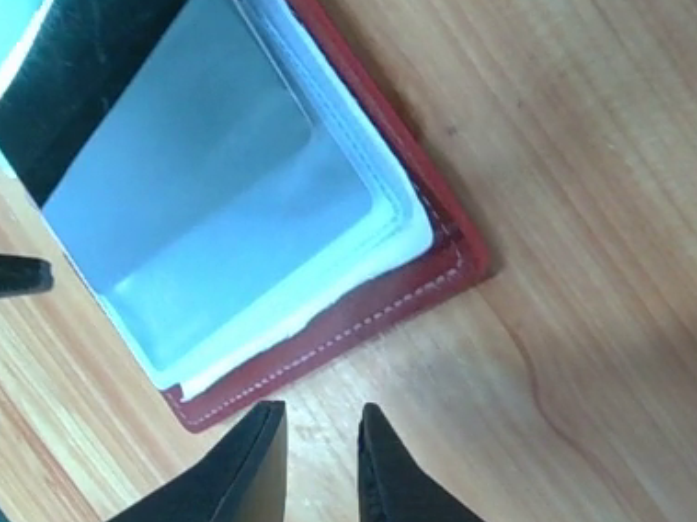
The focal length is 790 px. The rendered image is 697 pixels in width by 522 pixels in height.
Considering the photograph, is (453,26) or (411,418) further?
(411,418)

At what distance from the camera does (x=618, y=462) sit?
14.2 cm

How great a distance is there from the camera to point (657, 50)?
0.372 feet

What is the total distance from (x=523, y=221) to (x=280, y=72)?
4.9 cm

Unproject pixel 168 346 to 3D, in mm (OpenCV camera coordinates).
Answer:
(-43, 21, 187)

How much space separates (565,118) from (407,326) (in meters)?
0.05

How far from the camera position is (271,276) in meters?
0.16

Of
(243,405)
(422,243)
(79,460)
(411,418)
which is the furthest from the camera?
(79,460)

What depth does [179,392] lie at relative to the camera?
0.20 metres

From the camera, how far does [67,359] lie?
0.775ft

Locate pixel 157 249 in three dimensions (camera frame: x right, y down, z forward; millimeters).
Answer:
(-42, -2, 175)

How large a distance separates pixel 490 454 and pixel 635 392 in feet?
0.12

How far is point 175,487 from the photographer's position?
3.87 inches

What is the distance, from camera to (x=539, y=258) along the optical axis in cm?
13.6

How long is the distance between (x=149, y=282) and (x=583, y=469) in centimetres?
10.2

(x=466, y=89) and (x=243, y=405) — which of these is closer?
(x=466, y=89)

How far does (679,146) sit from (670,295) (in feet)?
0.08

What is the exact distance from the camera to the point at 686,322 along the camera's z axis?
0.12 m

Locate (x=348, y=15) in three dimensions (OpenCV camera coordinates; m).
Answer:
(0.000, -0.042, 0.139)

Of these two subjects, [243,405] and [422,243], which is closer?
[422,243]

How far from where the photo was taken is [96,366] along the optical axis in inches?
8.99

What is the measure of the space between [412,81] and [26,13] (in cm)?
8.8

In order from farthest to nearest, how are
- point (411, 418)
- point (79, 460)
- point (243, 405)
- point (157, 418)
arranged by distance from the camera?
1. point (79, 460)
2. point (157, 418)
3. point (243, 405)
4. point (411, 418)
